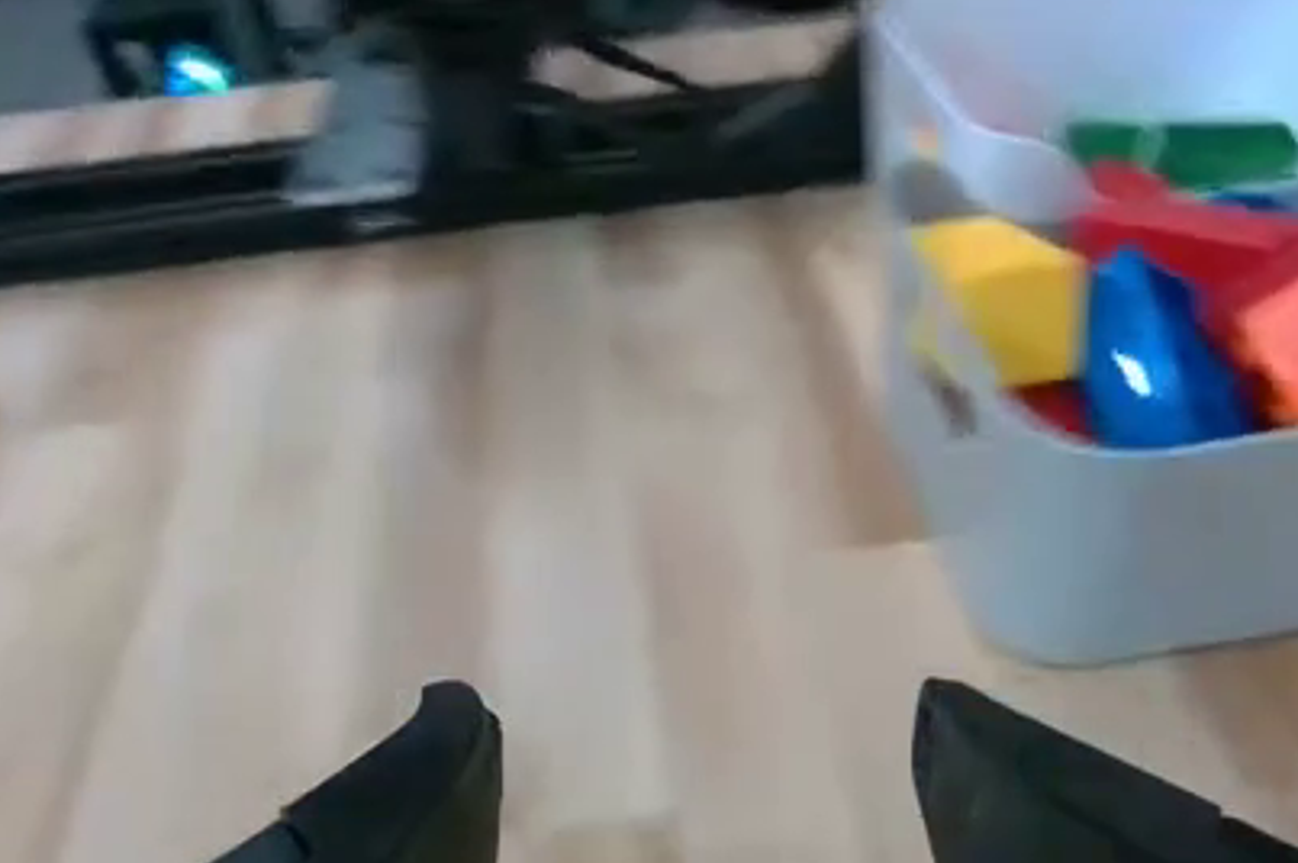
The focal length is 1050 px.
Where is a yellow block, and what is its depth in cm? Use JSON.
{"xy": [1012, 278], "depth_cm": 25.8}
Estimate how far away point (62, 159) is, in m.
0.539
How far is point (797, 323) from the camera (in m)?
0.393
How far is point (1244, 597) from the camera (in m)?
0.261
